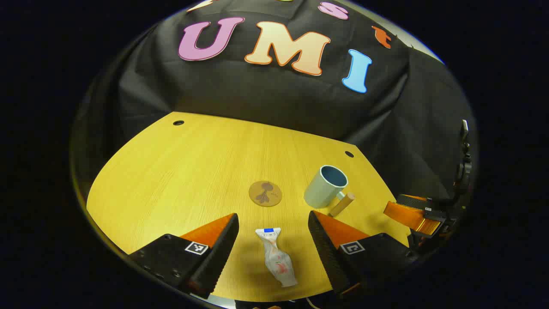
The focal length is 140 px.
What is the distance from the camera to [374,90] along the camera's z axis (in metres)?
0.50

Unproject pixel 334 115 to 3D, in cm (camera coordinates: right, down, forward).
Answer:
(31.0, -25.8, 63.3)

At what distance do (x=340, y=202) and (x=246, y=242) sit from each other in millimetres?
202

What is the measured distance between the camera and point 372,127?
26.08 inches

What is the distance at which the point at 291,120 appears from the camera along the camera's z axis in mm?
660

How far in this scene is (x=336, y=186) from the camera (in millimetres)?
244

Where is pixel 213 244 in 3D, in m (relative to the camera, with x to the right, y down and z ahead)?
(-0.045, 0.071, 0.074)

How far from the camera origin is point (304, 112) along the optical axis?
2.058 feet

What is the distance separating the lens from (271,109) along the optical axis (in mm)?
614

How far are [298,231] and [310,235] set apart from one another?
0.095 ft

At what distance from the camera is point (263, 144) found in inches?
19.35

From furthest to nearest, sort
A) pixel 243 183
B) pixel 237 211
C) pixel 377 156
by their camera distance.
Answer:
pixel 377 156 > pixel 243 183 > pixel 237 211

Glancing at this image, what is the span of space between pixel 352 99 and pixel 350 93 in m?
0.04

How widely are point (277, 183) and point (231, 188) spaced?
0.389 feet

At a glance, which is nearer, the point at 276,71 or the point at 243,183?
the point at 243,183

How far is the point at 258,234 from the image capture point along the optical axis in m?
0.21

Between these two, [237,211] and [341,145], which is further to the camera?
[341,145]

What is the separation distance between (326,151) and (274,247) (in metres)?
0.48

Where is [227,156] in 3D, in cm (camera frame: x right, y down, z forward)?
(-14.1, -0.9, 39.4)

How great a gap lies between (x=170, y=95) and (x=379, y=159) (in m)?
1.34

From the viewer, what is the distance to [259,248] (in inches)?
7.98

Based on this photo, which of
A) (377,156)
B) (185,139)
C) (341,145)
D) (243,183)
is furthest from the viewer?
(377,156)

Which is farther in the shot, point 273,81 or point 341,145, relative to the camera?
point 341,145
